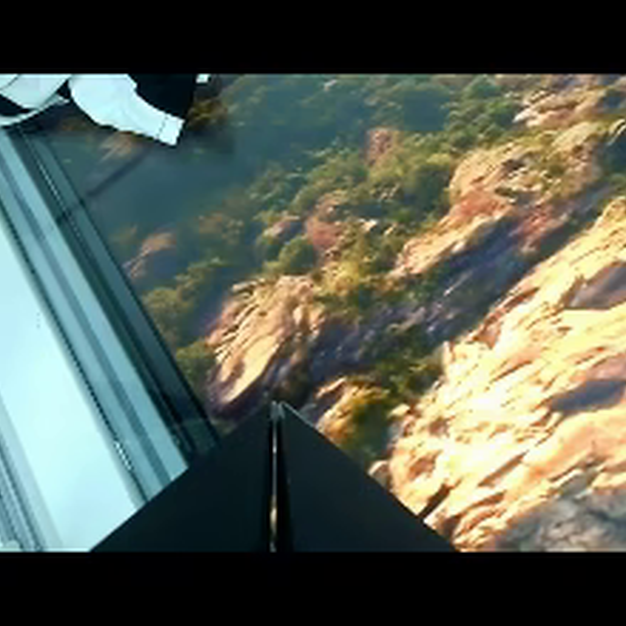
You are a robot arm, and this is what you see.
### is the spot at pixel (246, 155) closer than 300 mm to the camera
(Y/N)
N

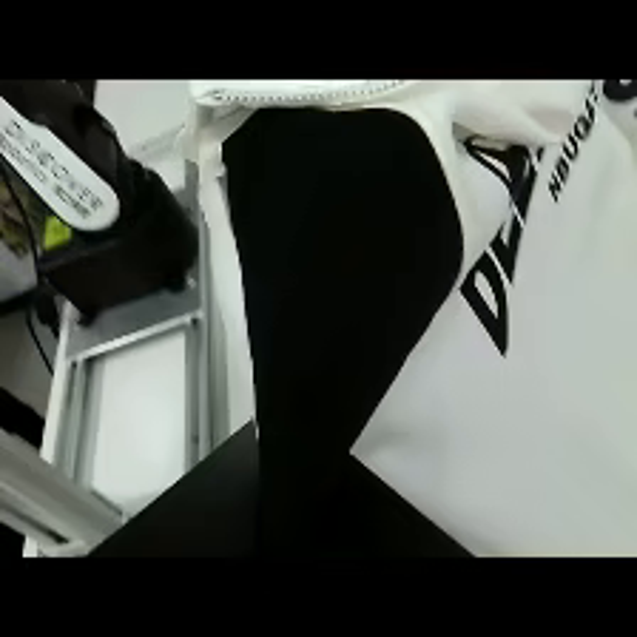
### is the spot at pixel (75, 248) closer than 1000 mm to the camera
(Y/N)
Y

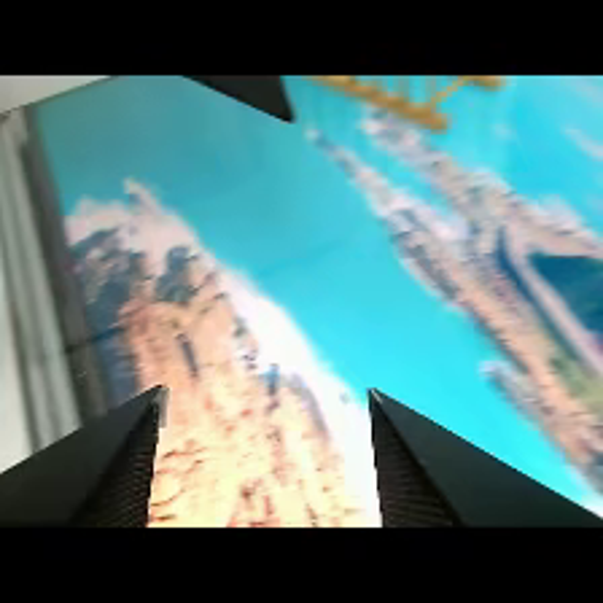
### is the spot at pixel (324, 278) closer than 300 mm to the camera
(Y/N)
N

